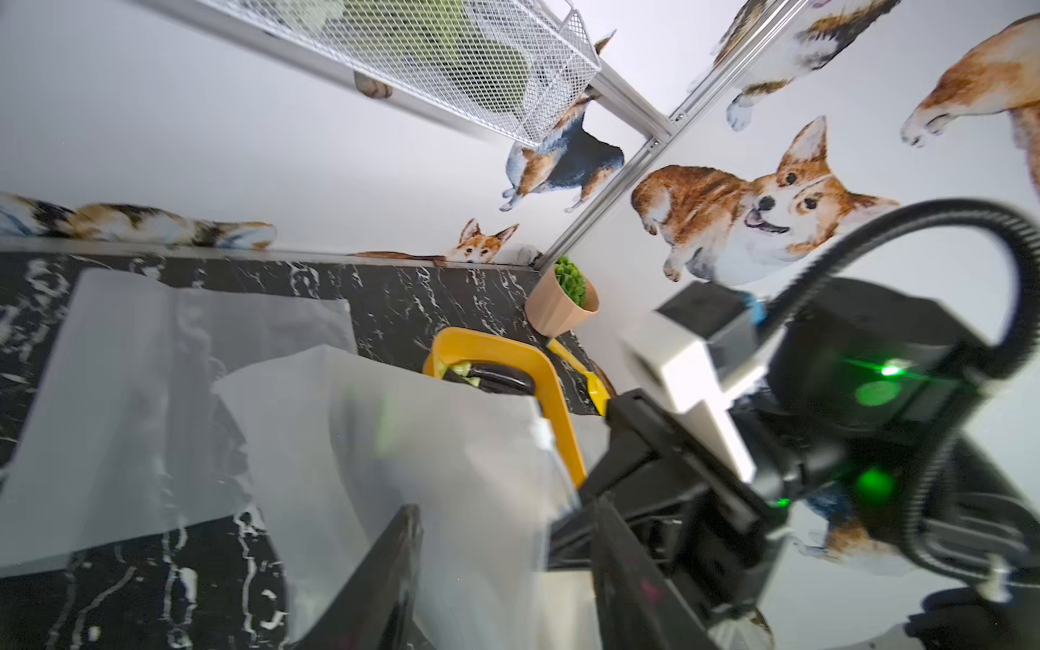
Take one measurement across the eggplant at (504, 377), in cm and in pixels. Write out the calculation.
Real size ≈ 14.7 cm
Edges: (456, 363), (535, 386)
Apparent size = sqrt((535 - 456)^2 + (386 - 363)^2) = 82 px
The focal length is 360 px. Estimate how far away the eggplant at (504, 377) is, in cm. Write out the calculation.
Distance from the camera = focal length * real size / apparent size = 360 * 14.7 / 82 = 64.5 cm
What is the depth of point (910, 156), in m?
0.543
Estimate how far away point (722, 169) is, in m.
0.702
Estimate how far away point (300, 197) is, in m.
0.489
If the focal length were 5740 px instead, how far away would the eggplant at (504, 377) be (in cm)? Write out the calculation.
Distance from the camera = focal length * real size / apparent size = 5740 * 14.7 / 82 = 1029.0 cm
